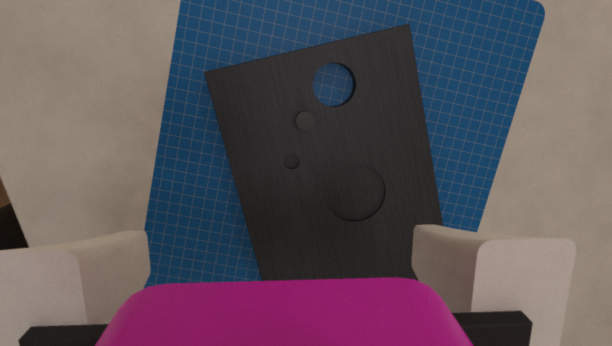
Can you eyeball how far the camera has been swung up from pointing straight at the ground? 13 degrees.
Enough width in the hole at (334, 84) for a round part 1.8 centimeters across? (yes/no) Yes.
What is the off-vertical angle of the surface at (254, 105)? 90 degrees.
